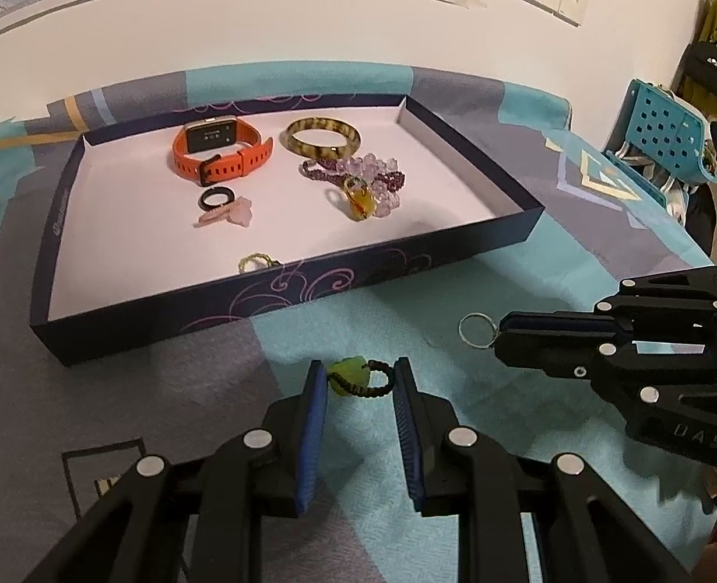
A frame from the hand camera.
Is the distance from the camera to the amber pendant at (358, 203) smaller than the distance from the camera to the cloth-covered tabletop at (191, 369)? No.
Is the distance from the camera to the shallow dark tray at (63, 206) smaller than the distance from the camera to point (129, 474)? No.
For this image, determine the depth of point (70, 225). 16.7 centimeters.
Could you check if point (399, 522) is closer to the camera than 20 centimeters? Yes.
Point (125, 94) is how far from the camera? 23.7 centimeters.
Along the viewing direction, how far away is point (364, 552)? 10.4 centimeters.
